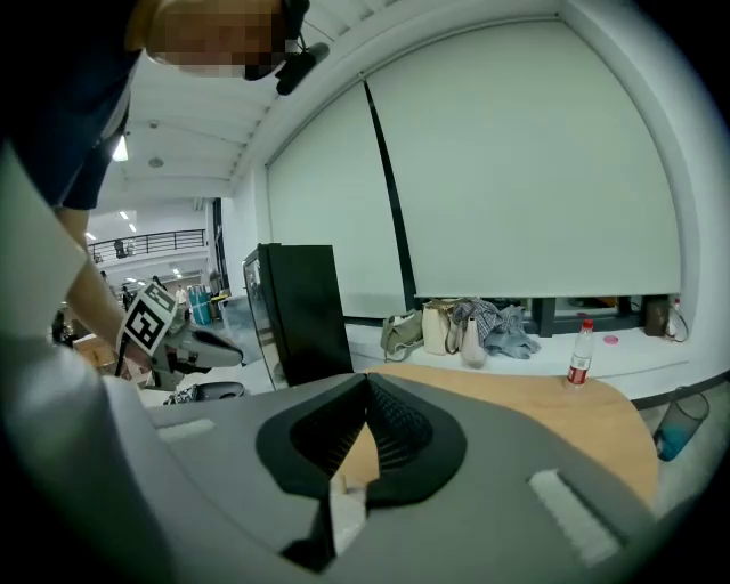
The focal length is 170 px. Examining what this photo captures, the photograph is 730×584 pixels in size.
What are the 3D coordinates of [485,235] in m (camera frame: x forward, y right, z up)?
(0.788, 0.628, 0.286)

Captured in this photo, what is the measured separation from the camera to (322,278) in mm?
851

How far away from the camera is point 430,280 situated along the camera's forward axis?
104.3 cm

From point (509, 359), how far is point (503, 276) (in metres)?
0.425

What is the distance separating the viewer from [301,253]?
764mm

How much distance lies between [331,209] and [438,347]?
1303mm

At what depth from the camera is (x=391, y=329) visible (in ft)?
3.247

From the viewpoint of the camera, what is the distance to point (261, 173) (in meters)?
1.919

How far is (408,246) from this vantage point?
1087mm

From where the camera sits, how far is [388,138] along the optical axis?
3.166 feet

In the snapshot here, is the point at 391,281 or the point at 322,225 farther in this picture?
the point at 322,225

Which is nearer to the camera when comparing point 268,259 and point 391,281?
point 268,259

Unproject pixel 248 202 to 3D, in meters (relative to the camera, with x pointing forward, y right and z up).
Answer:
(2.027, -1.703, 1.247)

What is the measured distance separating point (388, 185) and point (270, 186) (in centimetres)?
182.1

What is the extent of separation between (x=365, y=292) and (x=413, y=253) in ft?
1.539

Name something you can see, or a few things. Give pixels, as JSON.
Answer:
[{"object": "red-capped bottle", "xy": [580, 351]}]

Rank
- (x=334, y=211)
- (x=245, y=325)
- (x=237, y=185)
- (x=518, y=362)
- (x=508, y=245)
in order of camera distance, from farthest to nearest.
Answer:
(x=237, y=185), (x=245, y=325), (x=334, y=211), (x=508, y=245), (x=518, y=362)

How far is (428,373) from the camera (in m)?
0.607
